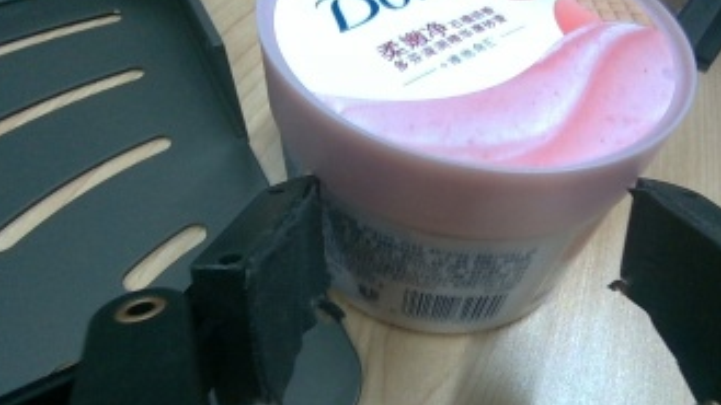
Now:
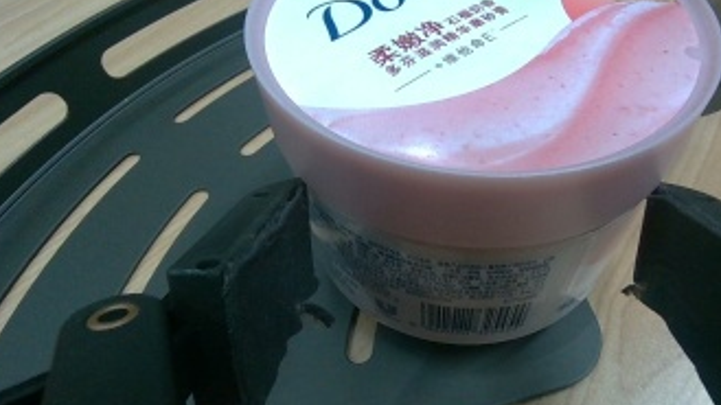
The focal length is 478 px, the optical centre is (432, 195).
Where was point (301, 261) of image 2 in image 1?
on the gripper
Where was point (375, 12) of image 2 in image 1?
moved
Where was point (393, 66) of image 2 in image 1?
moved
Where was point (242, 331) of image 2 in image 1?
on the gripper
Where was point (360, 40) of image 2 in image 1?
moved
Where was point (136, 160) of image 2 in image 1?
out of view
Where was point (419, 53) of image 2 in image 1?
moved
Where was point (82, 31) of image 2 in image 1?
out of view
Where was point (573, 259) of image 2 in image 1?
moved
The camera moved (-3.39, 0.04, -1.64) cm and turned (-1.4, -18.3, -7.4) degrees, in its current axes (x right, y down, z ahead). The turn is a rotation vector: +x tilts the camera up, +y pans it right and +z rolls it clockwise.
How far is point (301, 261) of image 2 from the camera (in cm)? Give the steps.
Match in image 1: it moves with the camera, so can't triangulate
Depth ≈ 8.8 cm
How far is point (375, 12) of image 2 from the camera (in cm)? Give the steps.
Match in image 1: it moved, so can't triangulate
Depth ≈ 8.9 cm
